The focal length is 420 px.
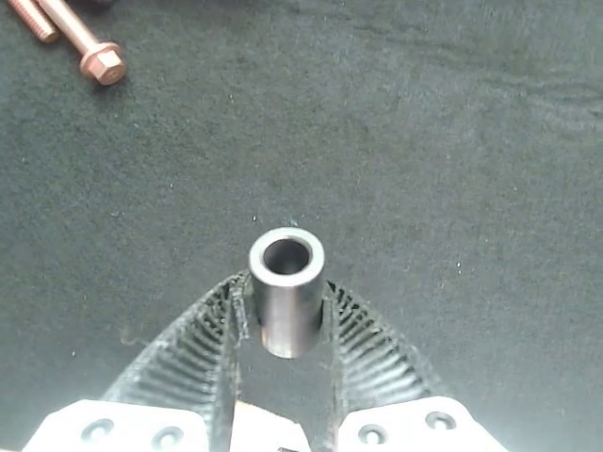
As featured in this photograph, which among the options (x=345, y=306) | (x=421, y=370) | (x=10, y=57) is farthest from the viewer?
(x=10, y=57)

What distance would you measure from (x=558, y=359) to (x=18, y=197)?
299 millimetres

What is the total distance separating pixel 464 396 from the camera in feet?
0.774

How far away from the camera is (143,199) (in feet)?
0.706

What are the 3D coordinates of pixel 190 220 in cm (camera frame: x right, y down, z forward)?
(-6.2, -0.3, 21.8)

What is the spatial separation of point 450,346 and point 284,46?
182 millimetres

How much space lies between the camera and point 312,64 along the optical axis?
0.219 m

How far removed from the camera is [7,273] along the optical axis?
212 mm

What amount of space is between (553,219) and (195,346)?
214 mm

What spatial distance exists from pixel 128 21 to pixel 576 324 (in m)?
0.287

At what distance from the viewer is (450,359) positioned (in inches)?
9.22

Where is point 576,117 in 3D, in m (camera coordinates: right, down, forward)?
(0.145, -0.060, 0.233)

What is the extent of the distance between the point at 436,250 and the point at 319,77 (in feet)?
0.363

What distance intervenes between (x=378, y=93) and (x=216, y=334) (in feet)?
0.541

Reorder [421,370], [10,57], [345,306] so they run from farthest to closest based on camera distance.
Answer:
[10,57], [345,306], [421,370]

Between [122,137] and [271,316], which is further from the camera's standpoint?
[122,137]

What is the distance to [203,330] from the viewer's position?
10.1cm

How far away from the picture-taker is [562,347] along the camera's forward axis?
0.240 m

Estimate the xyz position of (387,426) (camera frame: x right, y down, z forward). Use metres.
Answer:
(0.014, 0.036, 0.076)

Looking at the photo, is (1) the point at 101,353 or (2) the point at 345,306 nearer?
(2) the point at 345,306

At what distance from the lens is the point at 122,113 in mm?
212

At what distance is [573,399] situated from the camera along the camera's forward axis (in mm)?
243
